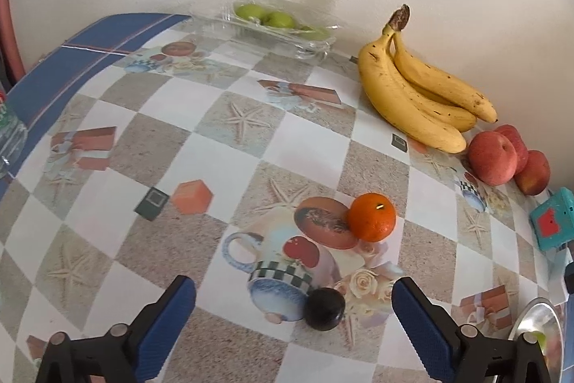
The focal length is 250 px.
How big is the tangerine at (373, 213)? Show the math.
True span ≈ 3.6 cm
Endpoints: (361, 239), (383, 195)
Span in the image = √((383 − 361)² + (239 − 195)²) = 49 px
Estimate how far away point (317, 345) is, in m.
0.143
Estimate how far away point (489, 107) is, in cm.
23.8
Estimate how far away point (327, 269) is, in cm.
16.8
